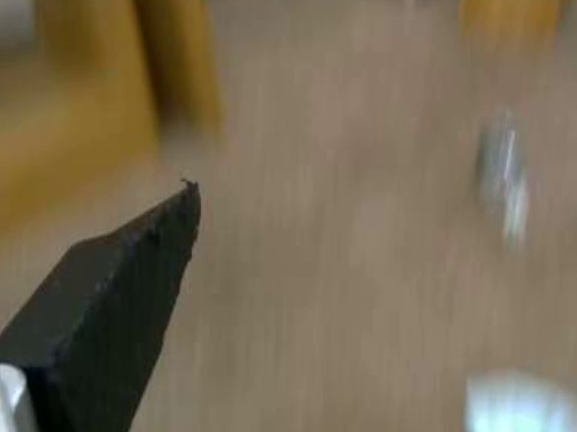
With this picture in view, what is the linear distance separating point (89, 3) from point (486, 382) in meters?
0.781

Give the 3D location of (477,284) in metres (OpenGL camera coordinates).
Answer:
(0.258, -0.071, -0.640)

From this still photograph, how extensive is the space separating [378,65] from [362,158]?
325 millimetres

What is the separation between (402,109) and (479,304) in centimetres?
44.1

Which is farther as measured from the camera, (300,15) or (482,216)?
(300,15)

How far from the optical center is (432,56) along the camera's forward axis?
1135 millimetres

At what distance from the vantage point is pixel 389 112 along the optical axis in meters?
0.976

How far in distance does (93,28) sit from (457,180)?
66.5cm

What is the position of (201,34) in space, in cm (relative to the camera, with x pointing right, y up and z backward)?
(-14.5, 23.3, -86.3)

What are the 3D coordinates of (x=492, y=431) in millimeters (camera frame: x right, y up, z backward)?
(212, -169, -484)

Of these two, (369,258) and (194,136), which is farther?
(194,136)

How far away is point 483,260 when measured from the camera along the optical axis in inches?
26.26

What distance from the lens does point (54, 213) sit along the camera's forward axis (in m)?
0.826

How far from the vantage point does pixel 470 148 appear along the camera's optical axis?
2.808 ft

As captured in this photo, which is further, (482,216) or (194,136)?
(194,136)

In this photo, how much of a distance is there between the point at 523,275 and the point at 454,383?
183mm

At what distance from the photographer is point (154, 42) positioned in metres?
0.965

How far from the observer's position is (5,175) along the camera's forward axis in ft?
2.527

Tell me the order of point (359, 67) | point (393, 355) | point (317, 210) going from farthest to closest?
point (359, 67)
point (317, 210)
point (393, 355)

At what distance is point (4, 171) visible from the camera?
30.43 inches

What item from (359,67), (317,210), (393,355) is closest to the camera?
(393,355)

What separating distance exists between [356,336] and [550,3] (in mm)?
841

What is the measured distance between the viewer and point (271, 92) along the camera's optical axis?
3.546 ft
